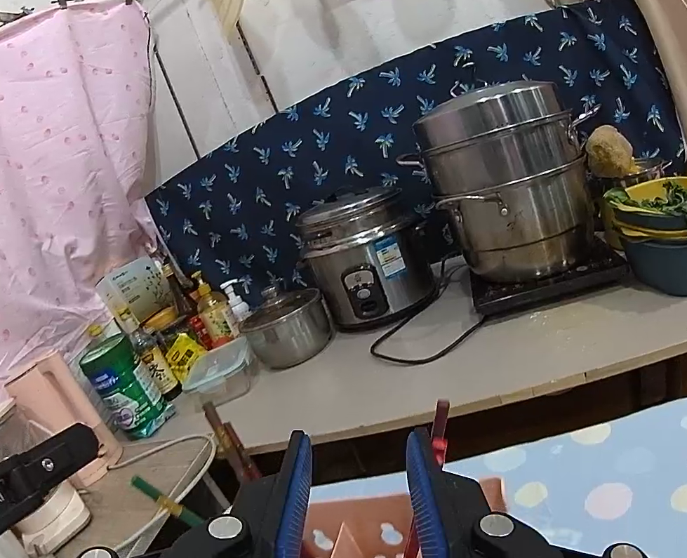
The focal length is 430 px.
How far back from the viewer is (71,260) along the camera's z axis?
95.0 cm

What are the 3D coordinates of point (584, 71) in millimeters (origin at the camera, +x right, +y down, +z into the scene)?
(552, -510, 829)

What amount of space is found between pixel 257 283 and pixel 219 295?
0.621 feet

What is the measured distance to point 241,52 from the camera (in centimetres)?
112.4

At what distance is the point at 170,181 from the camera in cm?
118.4

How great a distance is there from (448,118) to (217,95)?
805mm

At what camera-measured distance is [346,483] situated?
1.688 feet

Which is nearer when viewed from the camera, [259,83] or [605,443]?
[605,443]

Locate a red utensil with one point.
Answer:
(439, 428)

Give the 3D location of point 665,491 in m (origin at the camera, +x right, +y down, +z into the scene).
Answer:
(0.300, 0.186, 0.284)

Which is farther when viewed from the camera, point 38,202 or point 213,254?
point 213,254

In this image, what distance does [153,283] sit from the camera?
118.1cm

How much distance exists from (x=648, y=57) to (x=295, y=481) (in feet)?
3.639

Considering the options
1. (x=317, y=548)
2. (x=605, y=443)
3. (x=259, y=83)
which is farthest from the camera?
(x=259, y=83)

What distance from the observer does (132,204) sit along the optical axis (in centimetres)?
115.2

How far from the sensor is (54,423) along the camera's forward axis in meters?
0.600

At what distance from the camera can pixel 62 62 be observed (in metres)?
0.891

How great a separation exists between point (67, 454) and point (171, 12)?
4.618 feet
